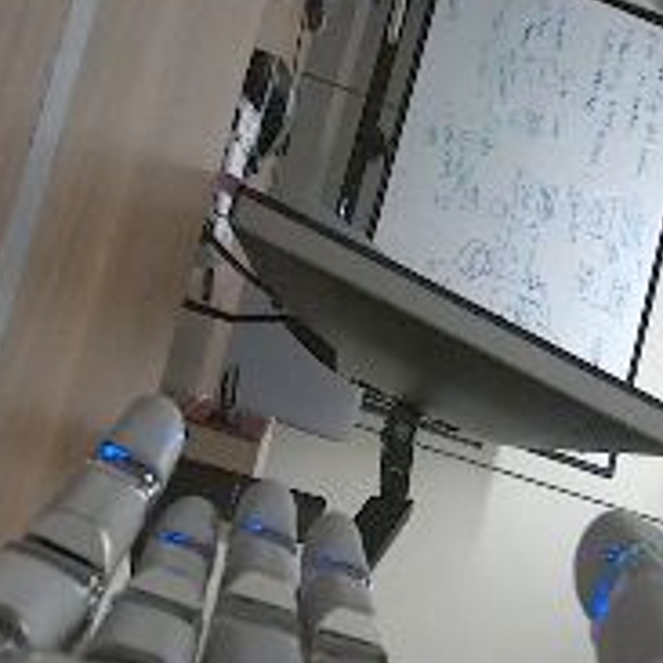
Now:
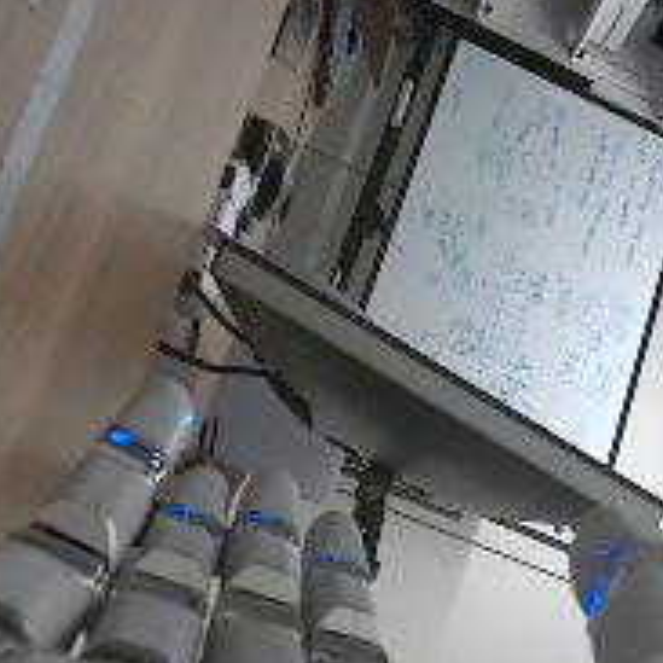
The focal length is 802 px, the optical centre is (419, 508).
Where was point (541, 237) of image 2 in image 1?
[549, 148]
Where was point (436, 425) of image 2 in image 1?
[459, 358]
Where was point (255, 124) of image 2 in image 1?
[256, 58]
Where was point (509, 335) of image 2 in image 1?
[520, 254]
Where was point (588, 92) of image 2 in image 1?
out of view
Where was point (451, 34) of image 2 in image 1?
out of view
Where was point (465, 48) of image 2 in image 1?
out of view
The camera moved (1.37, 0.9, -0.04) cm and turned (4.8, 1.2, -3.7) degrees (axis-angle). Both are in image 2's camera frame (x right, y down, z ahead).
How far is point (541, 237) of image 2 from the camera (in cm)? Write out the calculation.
Match in image 1: (549, 148)
Lens distortion: small, but non-square pixels can throw off triangulation
Depth ≈ 206.7 cm
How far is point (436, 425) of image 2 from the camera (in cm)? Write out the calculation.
Match in image 1: (459, 358)
Lens distortion: small, but non-square pixels can throw off triangulation
Depth ≈ 61.0 cm
